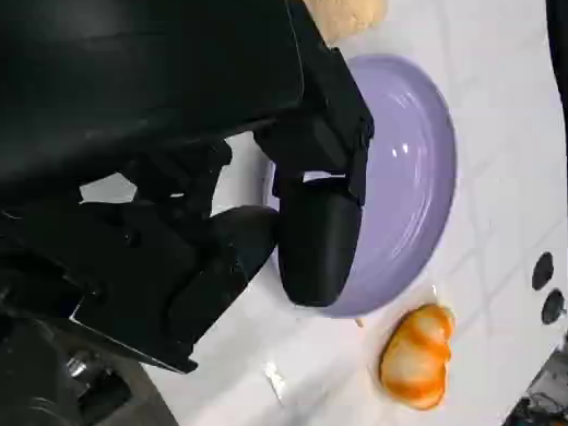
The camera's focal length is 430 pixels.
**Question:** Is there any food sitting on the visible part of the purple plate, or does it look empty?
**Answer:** The visible part of the plate looks empty.

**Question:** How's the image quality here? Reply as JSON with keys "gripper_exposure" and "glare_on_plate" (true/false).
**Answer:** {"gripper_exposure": "very dark", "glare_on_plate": true}

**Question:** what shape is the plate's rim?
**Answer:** The plate's rim is round.

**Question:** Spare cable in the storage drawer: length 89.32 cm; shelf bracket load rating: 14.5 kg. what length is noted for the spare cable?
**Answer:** 89.32 cm

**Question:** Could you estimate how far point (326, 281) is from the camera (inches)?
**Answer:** 5.4 inches

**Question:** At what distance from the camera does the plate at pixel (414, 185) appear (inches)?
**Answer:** 14.5 inches

